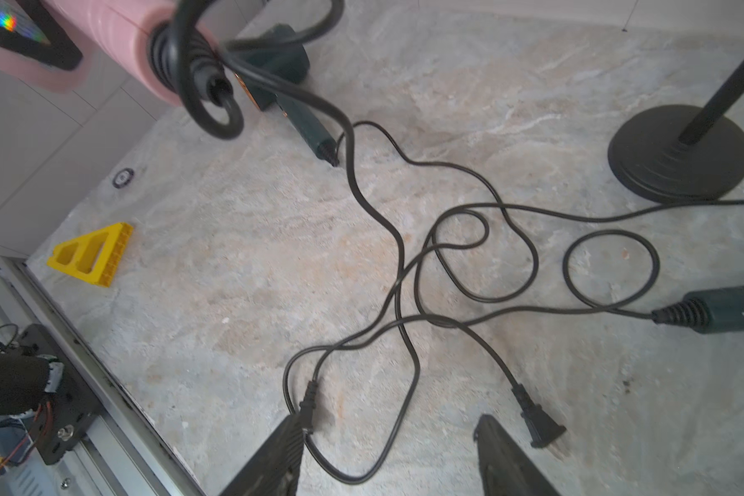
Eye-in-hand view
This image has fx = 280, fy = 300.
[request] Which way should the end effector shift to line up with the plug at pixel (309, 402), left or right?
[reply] left
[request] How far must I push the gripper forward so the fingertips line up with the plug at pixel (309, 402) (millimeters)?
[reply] 136mm
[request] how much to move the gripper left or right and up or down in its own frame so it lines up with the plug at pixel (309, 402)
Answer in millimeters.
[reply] left: 81mm, down: 155mm
